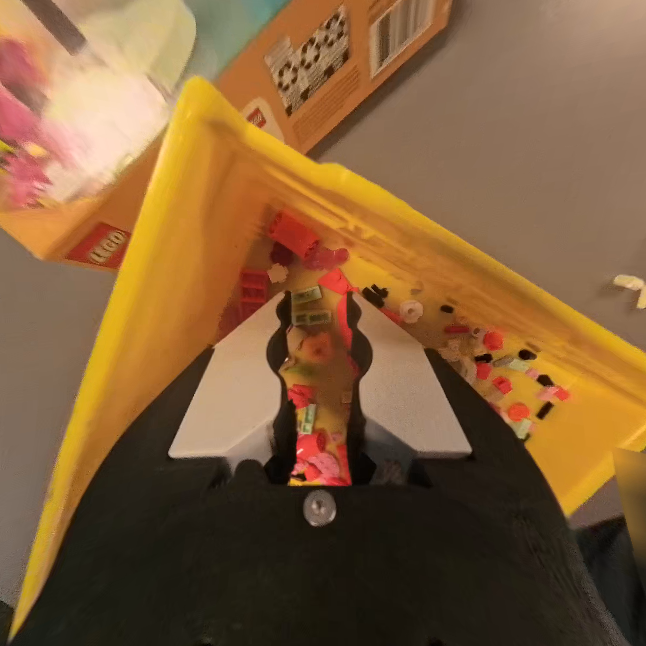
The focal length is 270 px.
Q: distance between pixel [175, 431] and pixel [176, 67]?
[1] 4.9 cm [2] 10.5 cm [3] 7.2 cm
2
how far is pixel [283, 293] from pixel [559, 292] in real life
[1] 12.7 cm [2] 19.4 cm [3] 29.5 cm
2
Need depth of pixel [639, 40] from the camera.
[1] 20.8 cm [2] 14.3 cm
2
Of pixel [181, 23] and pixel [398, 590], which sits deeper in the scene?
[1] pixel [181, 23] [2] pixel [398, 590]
1
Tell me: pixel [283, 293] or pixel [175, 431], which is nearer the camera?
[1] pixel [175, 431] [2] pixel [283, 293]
1
